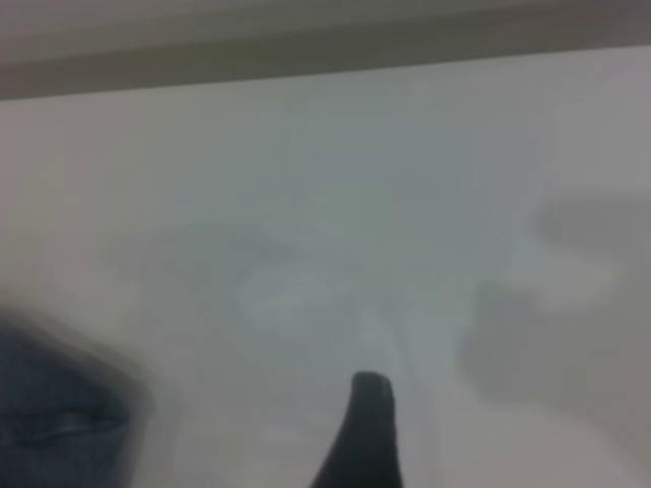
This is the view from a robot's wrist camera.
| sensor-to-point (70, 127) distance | 43.4 cm |
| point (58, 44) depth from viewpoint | 44.2 cm |
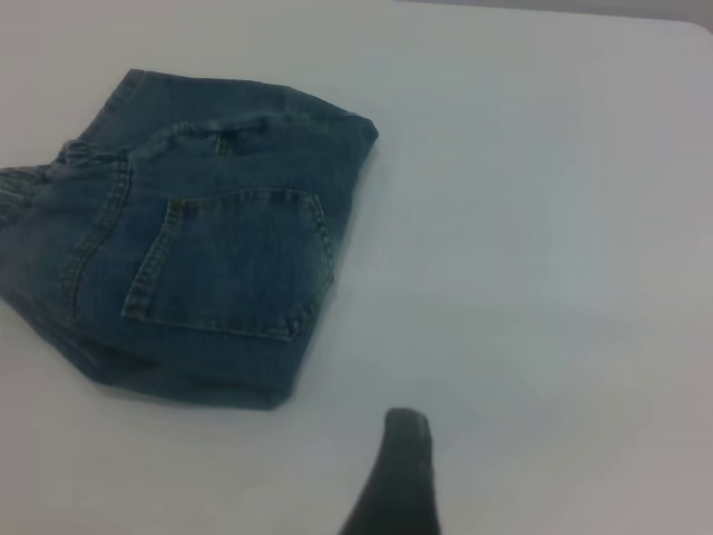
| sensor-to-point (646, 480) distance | 40.9 cm |
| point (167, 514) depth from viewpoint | 39.6 cm |
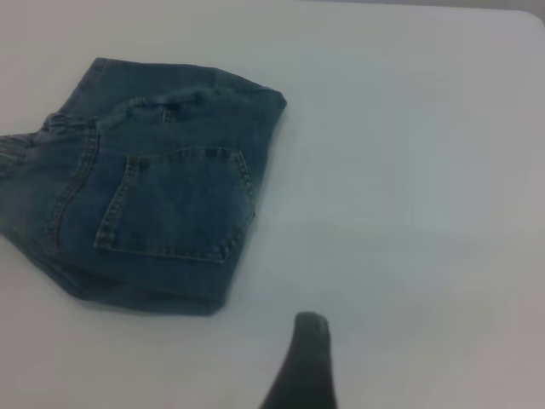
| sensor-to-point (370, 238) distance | 47.9 cm |
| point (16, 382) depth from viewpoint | 40.4 cm |
